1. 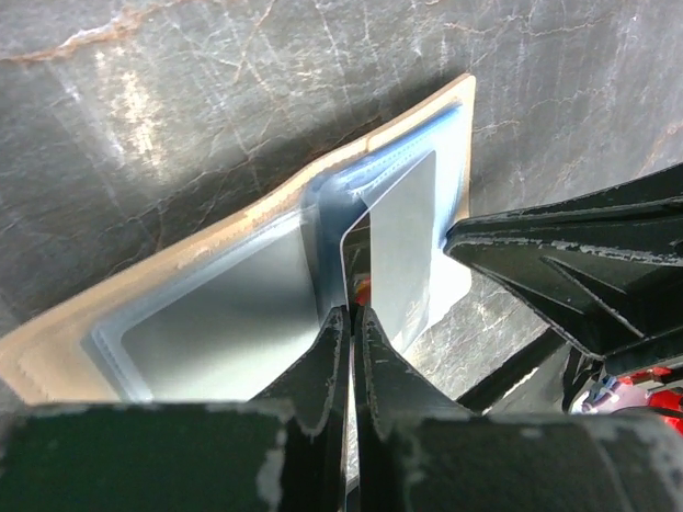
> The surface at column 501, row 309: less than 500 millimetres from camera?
yep
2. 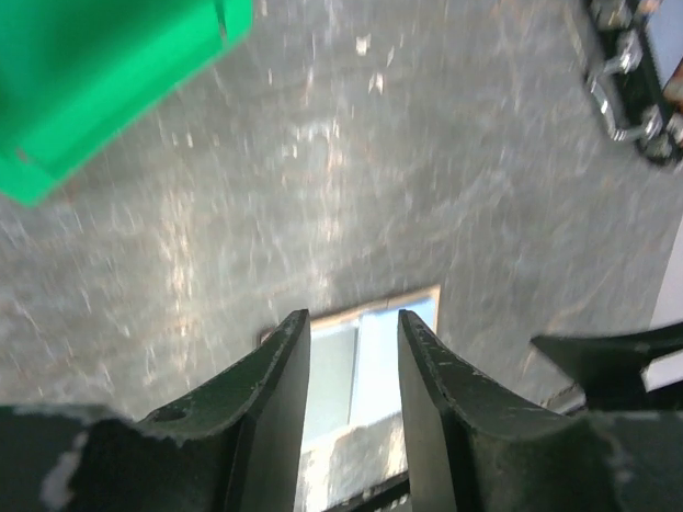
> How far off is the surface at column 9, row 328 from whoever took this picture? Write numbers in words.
two hundred nineteen millimetres
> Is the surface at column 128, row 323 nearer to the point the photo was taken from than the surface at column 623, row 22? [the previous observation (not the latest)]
yep
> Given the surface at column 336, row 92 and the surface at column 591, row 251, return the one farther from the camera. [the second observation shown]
the surface at column 591, row 251
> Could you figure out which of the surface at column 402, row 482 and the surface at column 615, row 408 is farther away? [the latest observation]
the surface at column 402, row 482
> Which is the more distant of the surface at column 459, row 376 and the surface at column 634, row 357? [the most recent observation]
the surface at column 634, row 357
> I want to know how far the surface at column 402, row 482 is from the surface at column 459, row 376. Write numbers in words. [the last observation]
four hundred six millimetres
